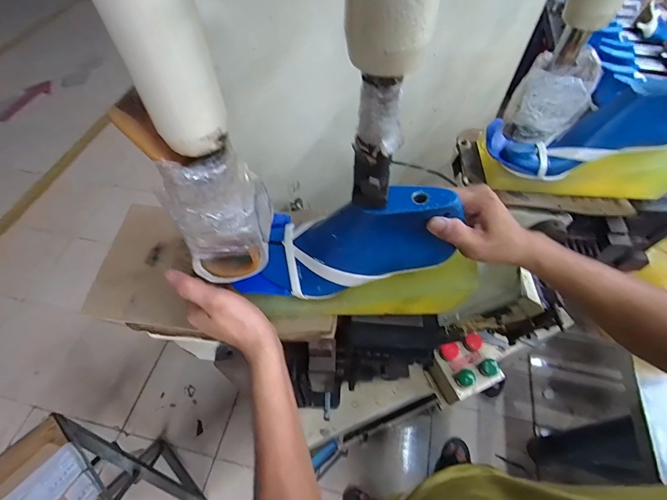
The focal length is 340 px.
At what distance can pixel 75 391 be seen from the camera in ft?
4.702

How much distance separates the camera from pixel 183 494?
108.2cm

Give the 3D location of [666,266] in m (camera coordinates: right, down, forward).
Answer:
(0.730, 0.035, 0.755)

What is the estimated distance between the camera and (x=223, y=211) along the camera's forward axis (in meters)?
0.322

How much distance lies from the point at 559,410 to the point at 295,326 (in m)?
1.427

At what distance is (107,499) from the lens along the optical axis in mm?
719

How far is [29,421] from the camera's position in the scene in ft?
4.478

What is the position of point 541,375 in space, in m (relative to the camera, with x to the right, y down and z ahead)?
(0.868, 0.525, 1.437)

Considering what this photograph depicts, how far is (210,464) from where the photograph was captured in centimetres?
128.7

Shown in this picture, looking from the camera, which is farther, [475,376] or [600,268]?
[475,376]

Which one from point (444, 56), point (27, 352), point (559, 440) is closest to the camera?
point (444, 56)

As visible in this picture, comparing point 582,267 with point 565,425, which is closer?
point 582,267

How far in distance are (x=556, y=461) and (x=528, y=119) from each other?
124.4cm

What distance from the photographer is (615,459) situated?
42.47 inches

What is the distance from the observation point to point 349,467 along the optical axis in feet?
4.218

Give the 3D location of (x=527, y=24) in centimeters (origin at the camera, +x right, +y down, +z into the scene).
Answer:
(36.1, -41.9, 64.0)

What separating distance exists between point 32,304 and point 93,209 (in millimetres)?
529

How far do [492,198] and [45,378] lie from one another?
1863 millimetres

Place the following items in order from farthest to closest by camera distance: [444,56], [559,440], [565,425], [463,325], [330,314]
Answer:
[565,425], [559,440], [444,56], [463,325], [330,314]

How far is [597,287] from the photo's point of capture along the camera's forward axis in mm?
374

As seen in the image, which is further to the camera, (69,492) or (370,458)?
(370,458)

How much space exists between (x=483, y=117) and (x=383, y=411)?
2.303ft

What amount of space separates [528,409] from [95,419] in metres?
1.724
